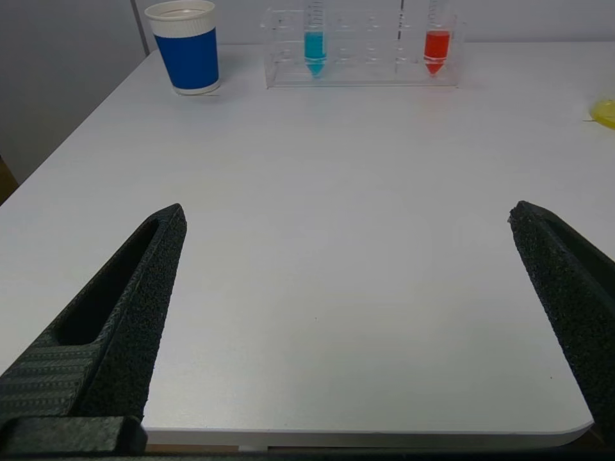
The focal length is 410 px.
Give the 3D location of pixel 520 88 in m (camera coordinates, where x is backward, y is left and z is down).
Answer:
(-0.498, -0.263, -0.176)

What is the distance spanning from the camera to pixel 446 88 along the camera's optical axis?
0.503 meters

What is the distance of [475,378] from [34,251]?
1.047 ft

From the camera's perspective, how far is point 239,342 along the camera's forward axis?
0.813 ft

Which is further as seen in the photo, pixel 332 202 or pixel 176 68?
pixel 176 68

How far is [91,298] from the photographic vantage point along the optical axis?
84 millimetres

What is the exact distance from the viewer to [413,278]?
0.278 m

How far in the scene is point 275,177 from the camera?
0.373 metres

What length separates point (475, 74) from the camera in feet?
1.753

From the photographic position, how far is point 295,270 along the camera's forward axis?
0.948 ft

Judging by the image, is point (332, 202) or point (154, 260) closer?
point (154, 260)

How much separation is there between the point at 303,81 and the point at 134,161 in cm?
23.7

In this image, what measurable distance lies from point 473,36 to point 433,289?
1.747ft

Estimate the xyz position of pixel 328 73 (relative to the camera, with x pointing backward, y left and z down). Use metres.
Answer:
(-0.523, -0.028, -0.200)

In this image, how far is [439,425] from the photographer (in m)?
0.206

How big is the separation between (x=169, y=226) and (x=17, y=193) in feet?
1.141

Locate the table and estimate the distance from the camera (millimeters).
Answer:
(325, 269), 287 millimeters
